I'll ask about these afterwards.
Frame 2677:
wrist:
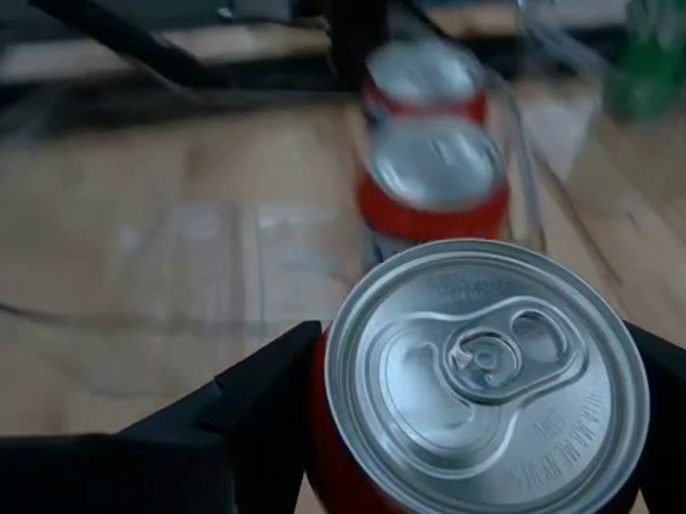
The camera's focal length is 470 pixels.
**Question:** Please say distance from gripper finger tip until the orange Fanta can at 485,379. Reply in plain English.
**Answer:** roughly 2.7 centimetres

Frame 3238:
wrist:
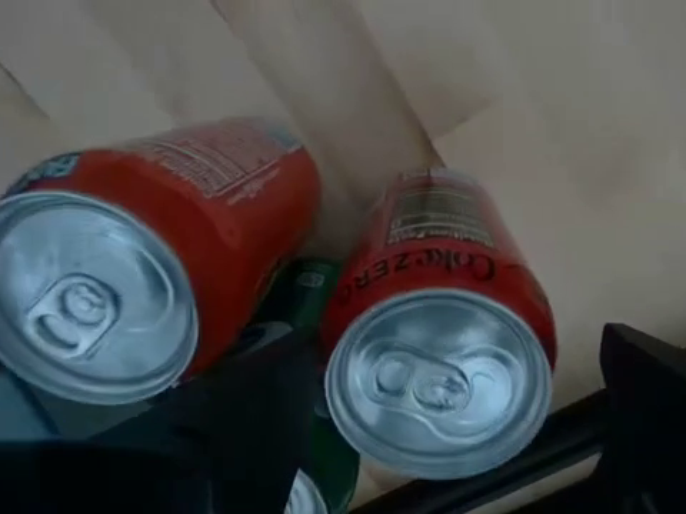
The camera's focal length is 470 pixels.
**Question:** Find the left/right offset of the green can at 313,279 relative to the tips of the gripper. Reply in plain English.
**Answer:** Approximately 5.3 centimetres left.

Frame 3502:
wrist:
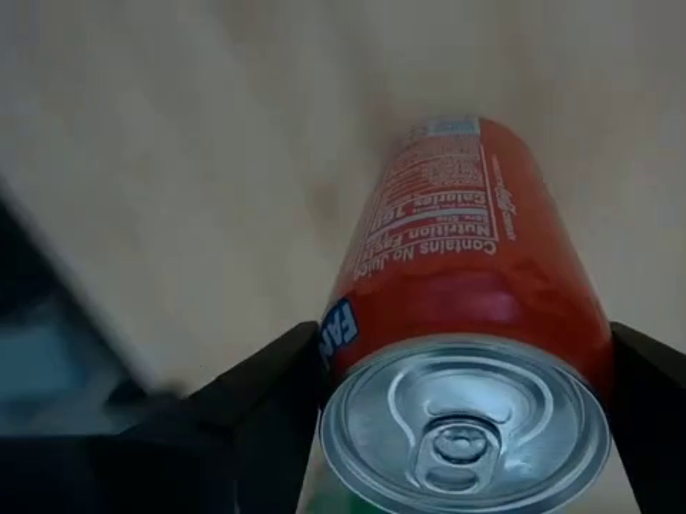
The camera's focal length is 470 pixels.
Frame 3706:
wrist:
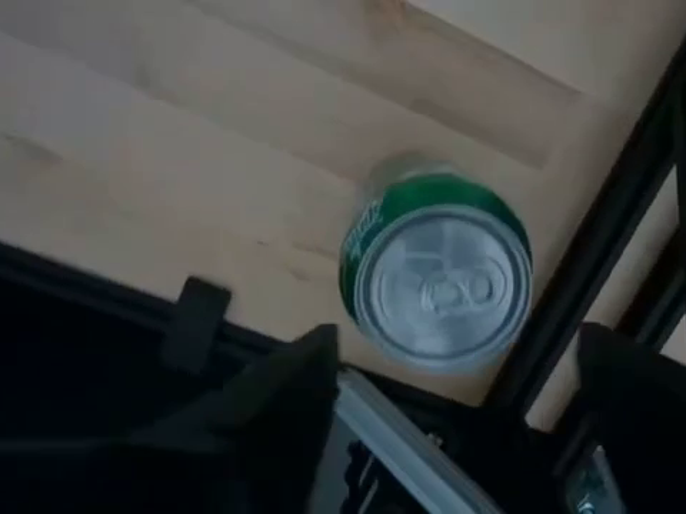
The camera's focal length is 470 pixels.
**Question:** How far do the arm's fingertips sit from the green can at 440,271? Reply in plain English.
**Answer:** Close to 3.5 centimetres.

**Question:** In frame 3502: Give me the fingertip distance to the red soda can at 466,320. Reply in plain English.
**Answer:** Something like 3.8 centimetres.

